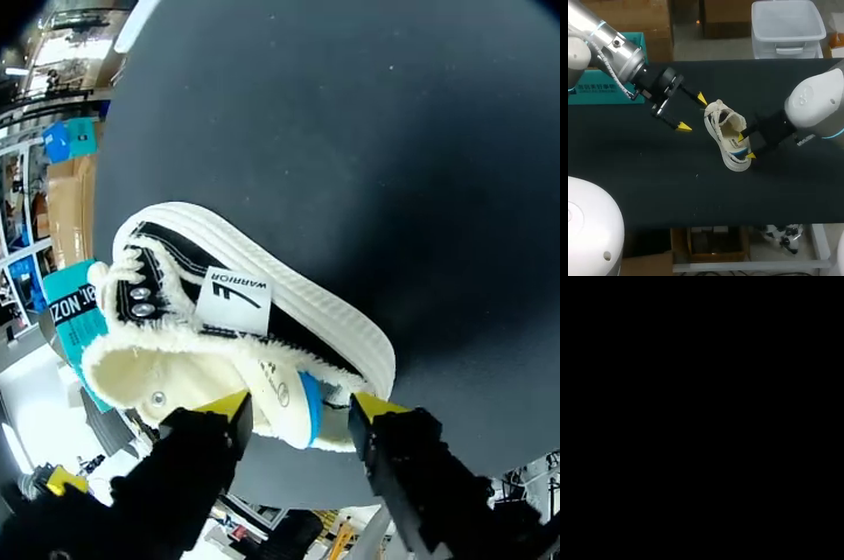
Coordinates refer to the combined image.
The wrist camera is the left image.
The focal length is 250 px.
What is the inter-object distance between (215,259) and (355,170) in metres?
0.09

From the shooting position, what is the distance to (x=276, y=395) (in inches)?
4.12

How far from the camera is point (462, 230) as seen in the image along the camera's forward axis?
3.47 inches

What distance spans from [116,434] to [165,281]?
8.617 feet

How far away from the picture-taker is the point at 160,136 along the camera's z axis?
18.9 centimetres

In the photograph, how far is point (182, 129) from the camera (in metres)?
0.17

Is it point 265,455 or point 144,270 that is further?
point 265,455

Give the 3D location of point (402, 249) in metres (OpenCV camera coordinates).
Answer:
(0.060, -0.016, 0.109)

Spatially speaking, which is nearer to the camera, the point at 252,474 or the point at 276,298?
the point at 276,298

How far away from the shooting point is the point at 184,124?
0.17m

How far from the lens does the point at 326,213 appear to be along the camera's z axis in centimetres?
12.7

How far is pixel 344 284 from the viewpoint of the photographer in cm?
13.4

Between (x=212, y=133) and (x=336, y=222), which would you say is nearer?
(x=336, y=222)

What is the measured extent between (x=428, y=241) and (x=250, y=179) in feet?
0.36

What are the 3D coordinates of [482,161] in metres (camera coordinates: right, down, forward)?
(0.088, -0.056, 0.072)

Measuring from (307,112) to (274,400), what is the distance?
0.493 feet

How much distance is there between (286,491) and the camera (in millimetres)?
289
